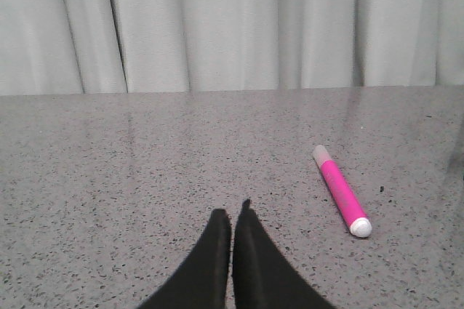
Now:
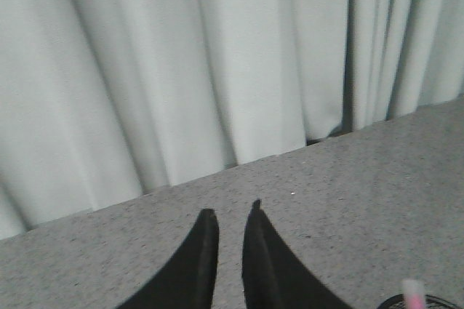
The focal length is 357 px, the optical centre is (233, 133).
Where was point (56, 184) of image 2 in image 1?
[220, 64]
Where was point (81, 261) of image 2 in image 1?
[233, 104]
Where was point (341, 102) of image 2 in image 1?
out of view
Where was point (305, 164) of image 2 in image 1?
[432, 91]
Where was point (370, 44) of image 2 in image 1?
out of view
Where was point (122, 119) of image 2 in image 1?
[279, 17]
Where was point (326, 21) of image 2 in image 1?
out of view
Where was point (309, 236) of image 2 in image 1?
[432, 117]
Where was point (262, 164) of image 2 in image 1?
[389, 87]
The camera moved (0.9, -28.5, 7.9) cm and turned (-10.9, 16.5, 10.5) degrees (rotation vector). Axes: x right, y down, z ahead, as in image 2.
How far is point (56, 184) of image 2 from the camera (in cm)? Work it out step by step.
Match in image 1: (220, 64)
Lens distortion: small
With the camera's turn undone = (220, 64) rotated by (10.9, -16.5, -10.5) degrees = (88, -3)
Parallax in y = -3 - 184 = -187 px
Pixels from centre = -3 - 133 = -136 px
Depth = (focal length · move down - pixels from centre · move ahead) / parallax = (357 · (-28.5) - (-136) · 7.9) / (-187) = (-10174.5 - (-1074.4)) / (-187) = -9100.1 / (-187) = 48.7 cm
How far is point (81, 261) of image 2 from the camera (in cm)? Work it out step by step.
Match in image 1: (233, 104)
Lens distortion: small
With the camera's turn undone = (233, 104) rotated by (10.9, -16.5, -10.5) degrees = (113, 41)
Parallax in y = 41 - 261 = -220 px
Pixels from centre = 41 - 133 = -92 px
Depth = (focal length · move down - pixels from centre · move ahead) / parallax = (357 · (-28.5) - (-92) · 7.9) / (-220) = (-10174.5 - (-726.8)) / (-220) = -9447.7 / (-220) = 42.9 cm
